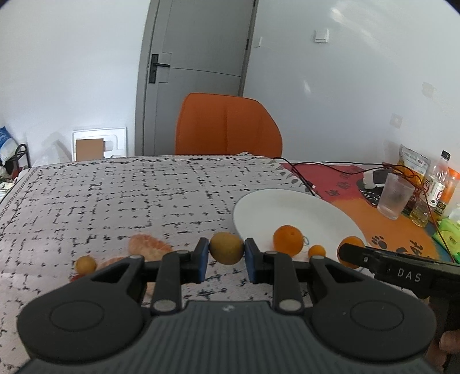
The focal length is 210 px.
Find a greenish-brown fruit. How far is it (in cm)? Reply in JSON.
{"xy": [226, 248], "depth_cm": 13.7}
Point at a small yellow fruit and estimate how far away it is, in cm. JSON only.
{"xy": [85, 264], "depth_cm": 18.5}
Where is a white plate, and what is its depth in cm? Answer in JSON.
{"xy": [253, 207], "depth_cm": 32.9}
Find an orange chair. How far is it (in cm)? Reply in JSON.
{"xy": [227, 127], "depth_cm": 85.7}
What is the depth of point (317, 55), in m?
0.93
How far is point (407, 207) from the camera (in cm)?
50.6
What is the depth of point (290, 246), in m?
0.26
